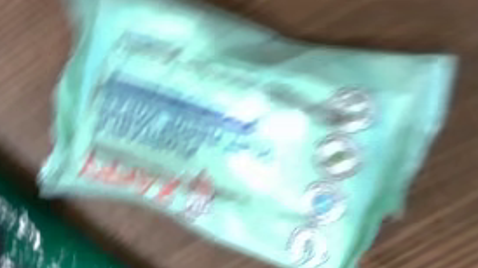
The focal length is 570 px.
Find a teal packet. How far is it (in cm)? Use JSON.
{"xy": [238, 126], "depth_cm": 17.2}
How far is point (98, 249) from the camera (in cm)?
21.6
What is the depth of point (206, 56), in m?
0.171
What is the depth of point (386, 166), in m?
0.172
